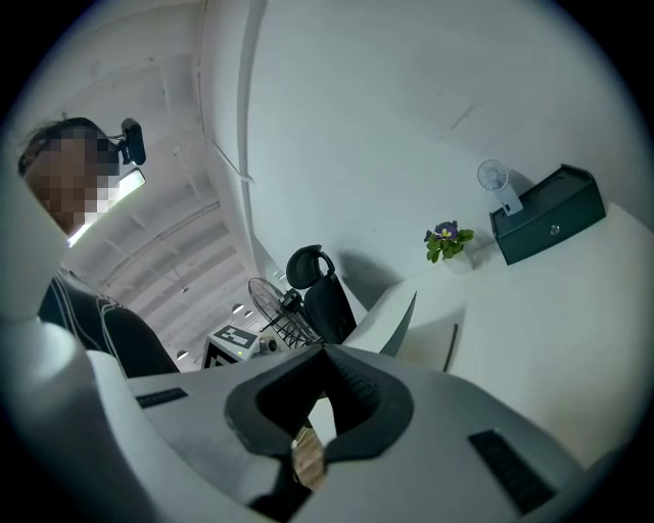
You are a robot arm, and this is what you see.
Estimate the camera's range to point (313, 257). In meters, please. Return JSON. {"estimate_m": 0.701}
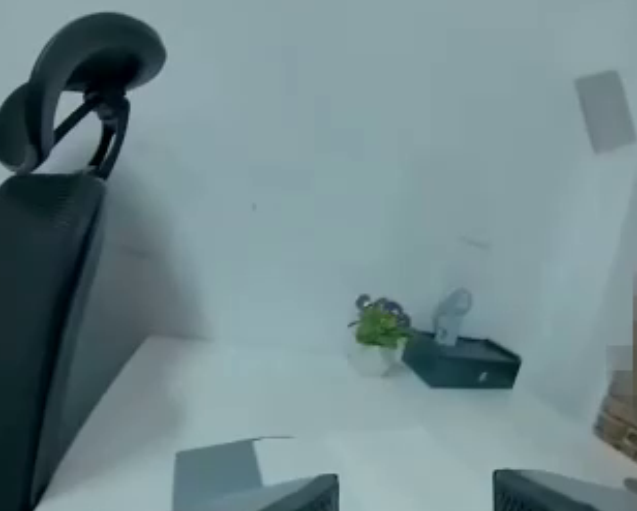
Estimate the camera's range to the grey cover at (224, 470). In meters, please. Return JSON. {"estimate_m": 0.264}
